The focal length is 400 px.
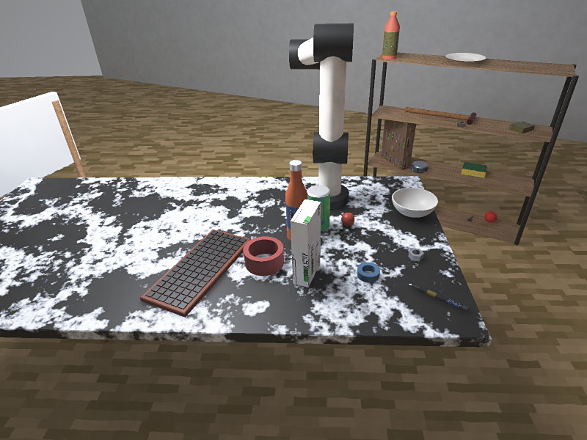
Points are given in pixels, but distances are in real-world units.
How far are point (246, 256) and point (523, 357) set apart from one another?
1.169 meters

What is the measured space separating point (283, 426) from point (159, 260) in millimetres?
691

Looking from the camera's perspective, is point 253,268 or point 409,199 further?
point 409,199

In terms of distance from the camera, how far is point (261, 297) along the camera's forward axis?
94.1cm

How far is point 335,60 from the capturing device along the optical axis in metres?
1.046

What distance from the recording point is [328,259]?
41.31 inches

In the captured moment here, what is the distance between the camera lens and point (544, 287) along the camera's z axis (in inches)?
69.99

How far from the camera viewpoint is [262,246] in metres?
1.063

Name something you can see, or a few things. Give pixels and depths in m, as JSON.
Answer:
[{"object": "marker", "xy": [441, 298], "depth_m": 0.908}, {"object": "bowl", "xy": [414, 202], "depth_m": 1.251}]

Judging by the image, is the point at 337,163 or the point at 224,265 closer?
the point at 224,265

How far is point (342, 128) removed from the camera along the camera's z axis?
45.15 inches

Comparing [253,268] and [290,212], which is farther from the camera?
[290,212]

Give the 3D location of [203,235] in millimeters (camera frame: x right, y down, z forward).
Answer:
(-261, 44, 1157)

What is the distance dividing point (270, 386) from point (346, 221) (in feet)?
2.264

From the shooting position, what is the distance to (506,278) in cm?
183.6

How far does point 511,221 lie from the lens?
221.1cm

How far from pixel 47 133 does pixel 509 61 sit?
1.992 metres

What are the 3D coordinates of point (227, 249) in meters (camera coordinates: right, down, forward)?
(-0.178, 0.080, 1.069)
